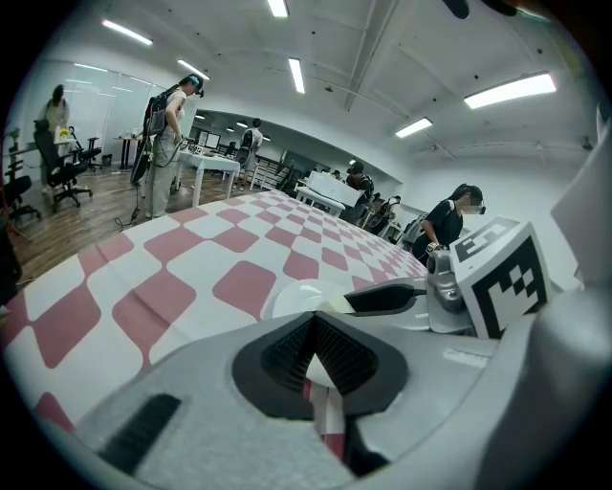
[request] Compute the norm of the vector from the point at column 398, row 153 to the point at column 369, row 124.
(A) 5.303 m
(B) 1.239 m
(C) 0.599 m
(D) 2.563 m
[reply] (B) 1.239 m
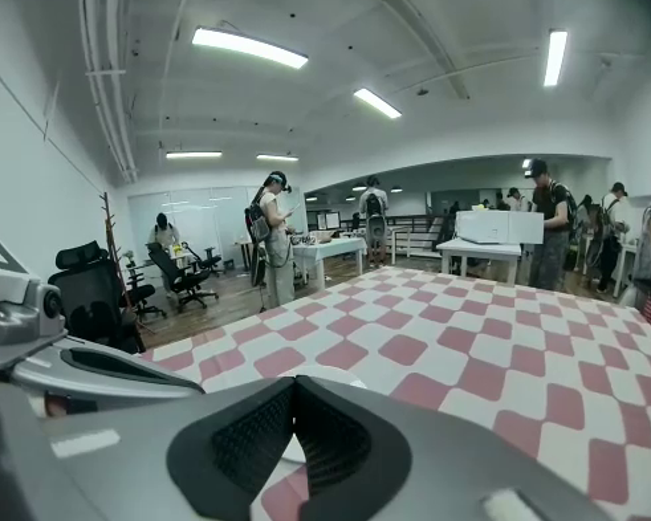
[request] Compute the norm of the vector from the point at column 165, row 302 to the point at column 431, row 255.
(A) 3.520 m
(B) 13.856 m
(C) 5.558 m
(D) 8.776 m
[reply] (C) 5.558 m
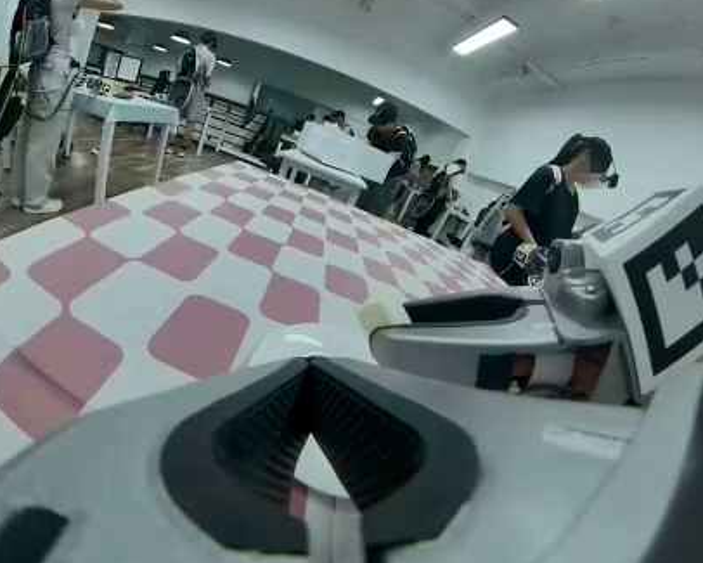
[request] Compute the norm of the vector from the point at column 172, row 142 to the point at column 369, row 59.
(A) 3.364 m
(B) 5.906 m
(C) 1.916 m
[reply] (A) 3.364 m
